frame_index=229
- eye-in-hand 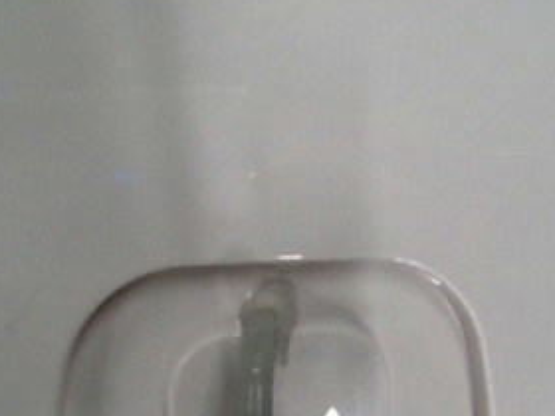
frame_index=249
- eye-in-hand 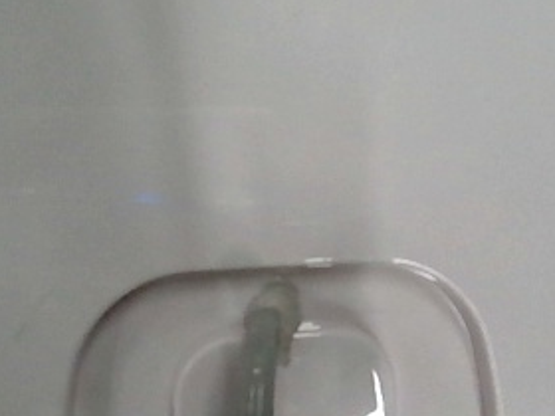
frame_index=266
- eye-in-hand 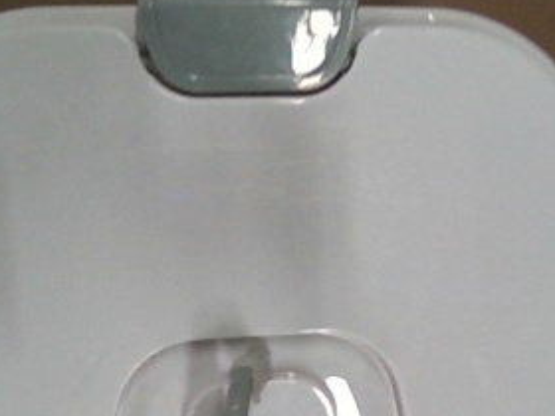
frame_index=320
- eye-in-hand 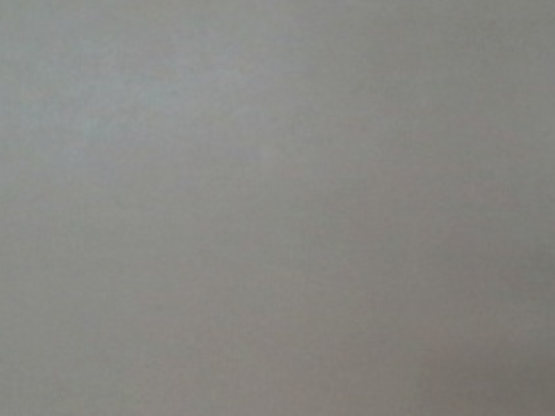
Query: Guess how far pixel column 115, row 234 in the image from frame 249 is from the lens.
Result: 0.153 m
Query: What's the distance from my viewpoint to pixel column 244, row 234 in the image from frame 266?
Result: 0.235 m
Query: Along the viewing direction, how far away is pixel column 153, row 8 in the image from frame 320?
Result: 0.617 m
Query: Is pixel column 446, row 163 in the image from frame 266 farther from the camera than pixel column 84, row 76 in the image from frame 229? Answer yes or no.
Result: yes
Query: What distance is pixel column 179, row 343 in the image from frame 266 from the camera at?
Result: 0.234 m
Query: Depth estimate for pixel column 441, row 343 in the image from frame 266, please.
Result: 0.242 m
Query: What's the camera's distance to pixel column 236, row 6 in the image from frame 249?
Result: 0.156 m
